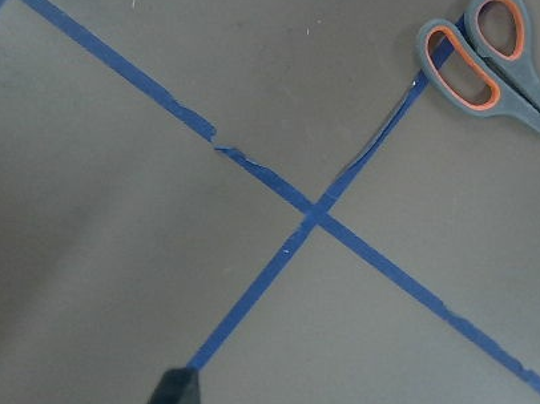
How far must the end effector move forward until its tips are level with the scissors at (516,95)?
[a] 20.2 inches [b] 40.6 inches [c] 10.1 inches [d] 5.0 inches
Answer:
c
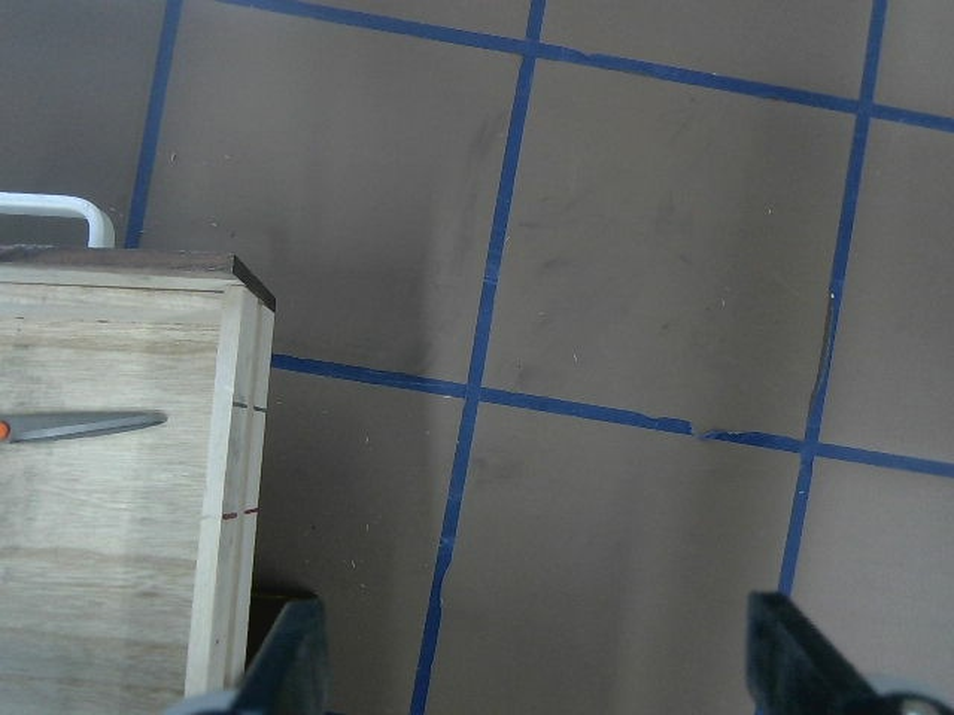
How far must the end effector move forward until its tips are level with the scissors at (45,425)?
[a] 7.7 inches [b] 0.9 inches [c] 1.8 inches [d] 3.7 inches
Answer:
a
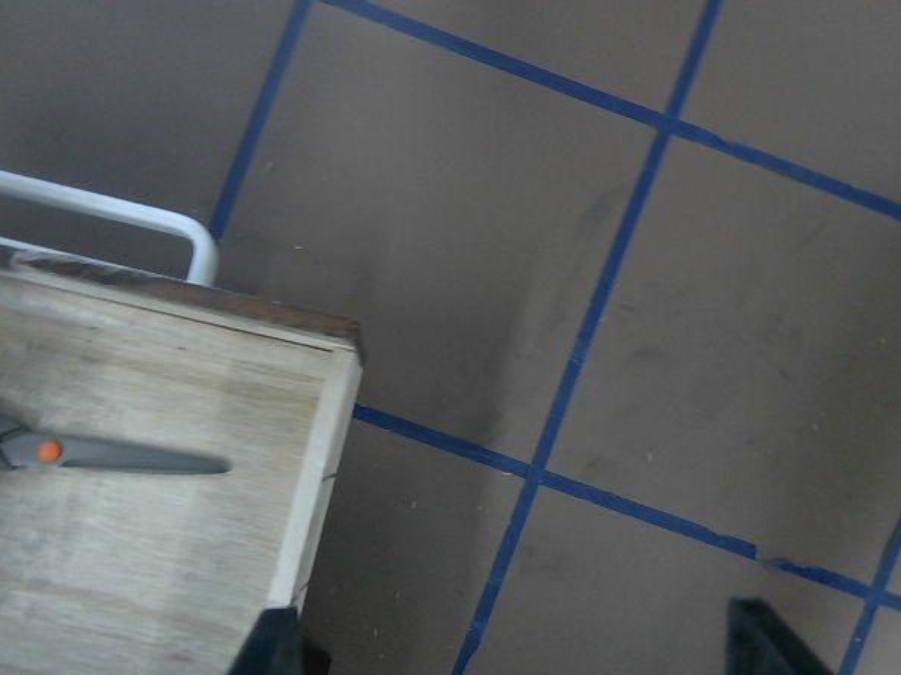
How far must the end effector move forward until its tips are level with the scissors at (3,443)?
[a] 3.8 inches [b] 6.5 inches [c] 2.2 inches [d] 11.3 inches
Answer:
b
